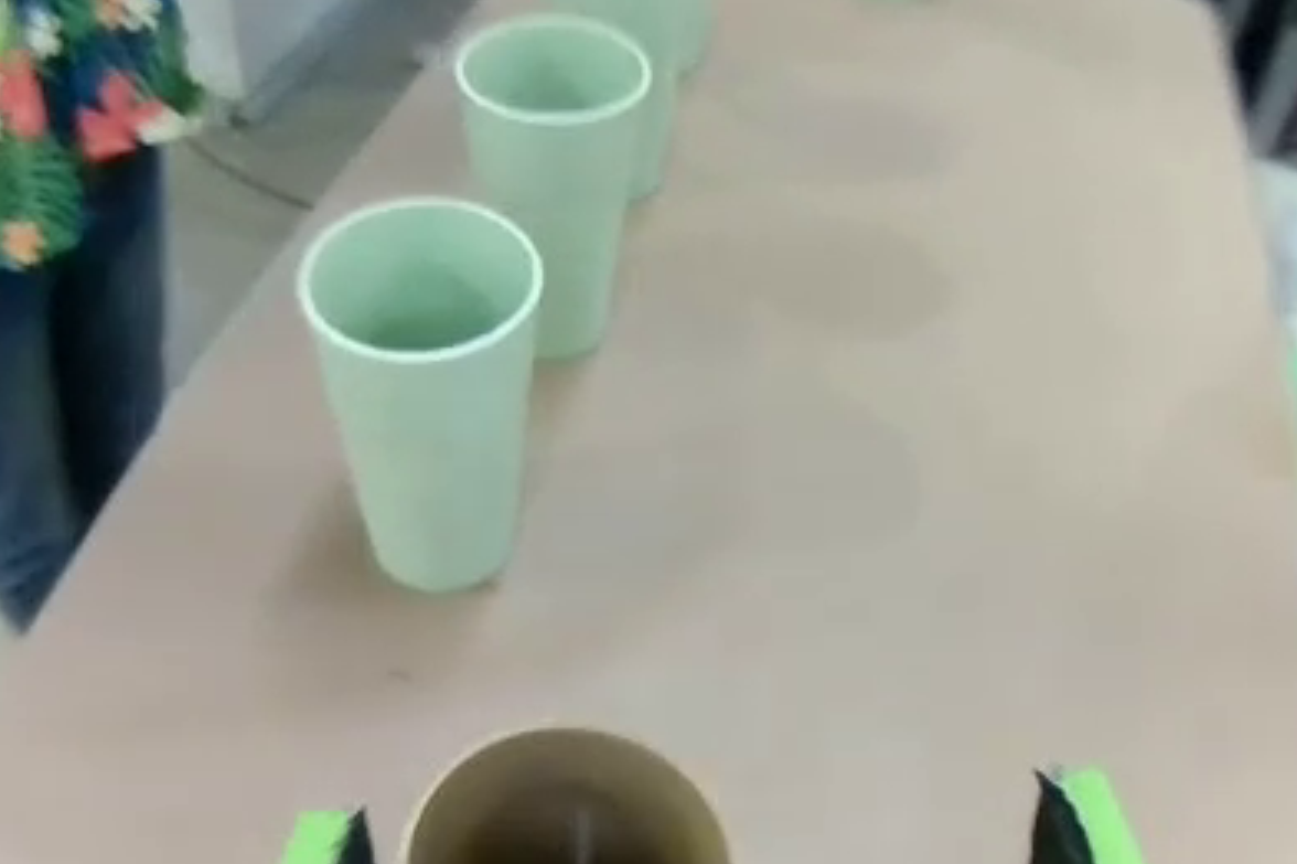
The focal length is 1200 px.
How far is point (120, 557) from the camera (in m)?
0.53
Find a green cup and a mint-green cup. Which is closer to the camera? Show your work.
Green cup: pixel (564, 200), depth ≈ 53.5 cm
Mint-green cup: pixel (418, 289), depth ≈ 48.1 cm
Comparison: 48.1 < 53.5
Closer to the camera: mint-green cup
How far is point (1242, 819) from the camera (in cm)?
47.7
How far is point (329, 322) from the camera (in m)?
0.45
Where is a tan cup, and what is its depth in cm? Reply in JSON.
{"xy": [564, 862], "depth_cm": 38.0}
